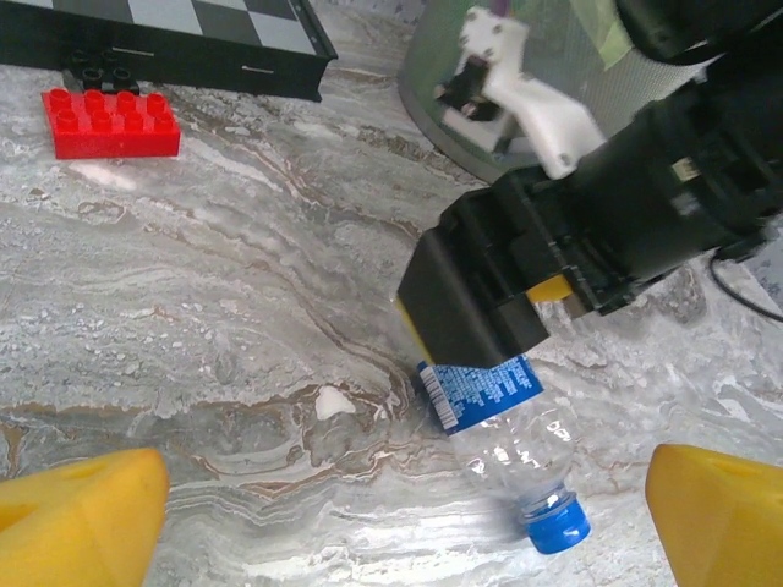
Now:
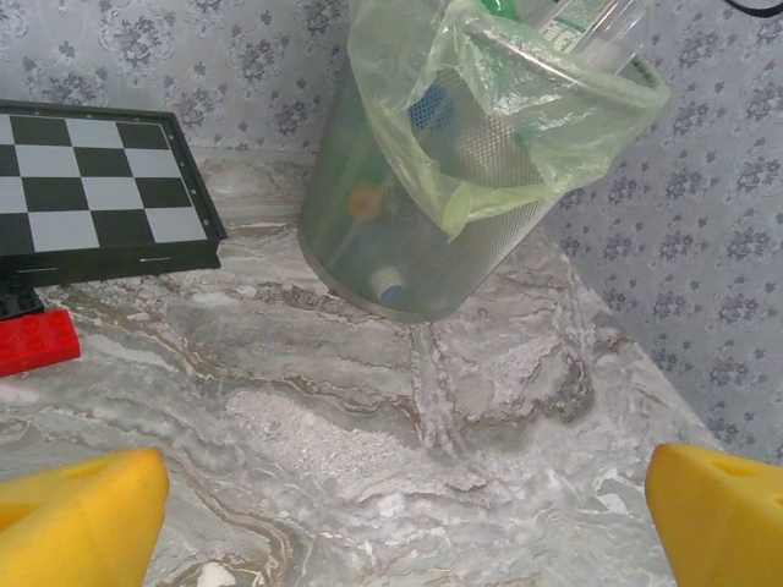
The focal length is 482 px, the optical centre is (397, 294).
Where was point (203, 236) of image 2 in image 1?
[312, 51]
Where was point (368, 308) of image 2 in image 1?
[476, 172]
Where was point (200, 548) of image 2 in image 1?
[315, 370]
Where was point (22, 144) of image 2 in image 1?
out of view
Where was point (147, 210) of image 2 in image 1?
[251, 14]
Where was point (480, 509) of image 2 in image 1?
[603, 388]
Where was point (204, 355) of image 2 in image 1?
[309, 181]
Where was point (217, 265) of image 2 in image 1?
[317, 99]
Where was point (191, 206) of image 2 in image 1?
[297, 20]
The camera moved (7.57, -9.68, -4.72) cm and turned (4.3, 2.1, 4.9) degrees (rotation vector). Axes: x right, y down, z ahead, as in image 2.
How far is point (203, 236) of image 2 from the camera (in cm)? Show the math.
In image 1: (312, 51)
Lens distortion: small
Corrected for the turn = (312, 51) rotated by (-4.3, -2.1, -4.9) degrees = (278, 102)
Parallax in y = 102 − 236 = -134 px
Pixels from centre = 102 − 294 = -192 px
Depth = (focal length × move down − pixels from centre × move ahead) ÷ parallax = (482 × (-9.68) − (-192) × (-4.72)) ÷ (-134) = (-4665.76 − 906.24) ÷ (-134) = -5572 ÷ (-134) = 41.6 cm
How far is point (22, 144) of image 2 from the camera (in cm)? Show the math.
In image 1: out of view, so can't triangulate
Estimated depth ≈ 39.1 cm
